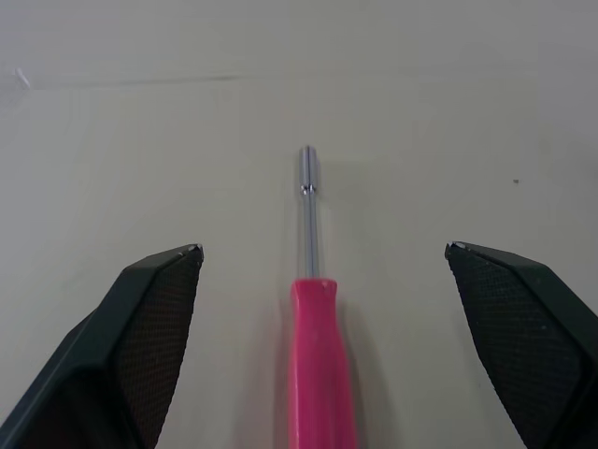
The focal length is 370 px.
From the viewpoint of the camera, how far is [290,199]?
18.3 cm

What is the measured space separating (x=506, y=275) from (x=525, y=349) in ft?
0.048

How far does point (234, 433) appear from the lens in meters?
0.114

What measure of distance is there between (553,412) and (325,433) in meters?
0.061

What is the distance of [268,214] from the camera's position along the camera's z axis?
0.177 metres

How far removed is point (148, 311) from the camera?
0.068 m

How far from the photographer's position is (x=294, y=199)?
0.182 meters

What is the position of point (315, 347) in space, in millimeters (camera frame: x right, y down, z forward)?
(5, 41, 121)

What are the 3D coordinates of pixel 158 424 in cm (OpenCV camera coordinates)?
(-2.8, 3.9, 7.1)

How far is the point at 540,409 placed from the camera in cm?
6.6

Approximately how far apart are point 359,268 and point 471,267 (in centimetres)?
6.6

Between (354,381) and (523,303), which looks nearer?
(523,303)

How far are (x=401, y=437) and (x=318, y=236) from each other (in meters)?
0.085

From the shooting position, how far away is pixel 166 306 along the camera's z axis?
0.076m

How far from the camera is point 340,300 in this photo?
0.144m

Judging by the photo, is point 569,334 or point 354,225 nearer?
point 569,334
